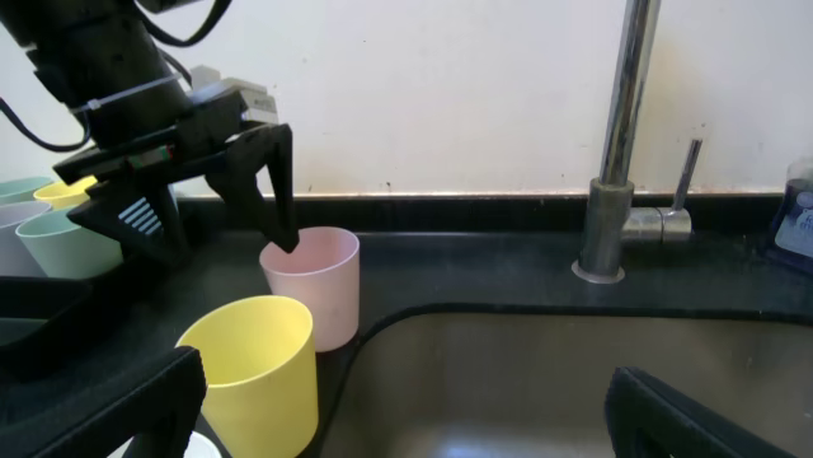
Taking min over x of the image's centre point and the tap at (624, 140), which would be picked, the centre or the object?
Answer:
the centre
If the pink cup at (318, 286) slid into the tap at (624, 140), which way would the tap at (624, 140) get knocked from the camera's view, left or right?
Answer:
right
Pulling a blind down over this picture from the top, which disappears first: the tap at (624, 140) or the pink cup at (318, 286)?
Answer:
the tap
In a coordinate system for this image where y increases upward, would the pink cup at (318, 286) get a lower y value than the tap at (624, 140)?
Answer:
yes
